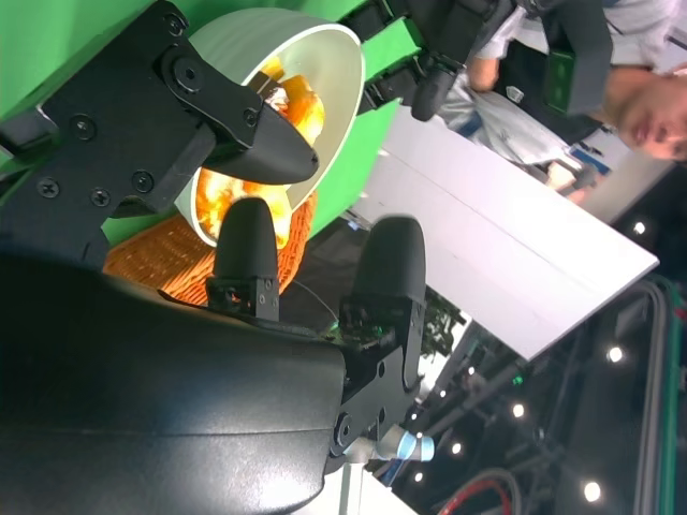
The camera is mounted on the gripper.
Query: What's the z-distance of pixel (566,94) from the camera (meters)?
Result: 0.38 m
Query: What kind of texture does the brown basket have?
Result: It has a woven, wicker-like texture.
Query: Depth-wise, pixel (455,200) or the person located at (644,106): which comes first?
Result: The person located at (644,106)
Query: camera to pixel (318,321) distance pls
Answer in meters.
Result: 1.16 m
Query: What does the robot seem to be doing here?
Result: It seems to be holding or moving a white container with its black grippers.
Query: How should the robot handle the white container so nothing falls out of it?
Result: Grip it gently but firmly by its sides and keep its open end facing up.
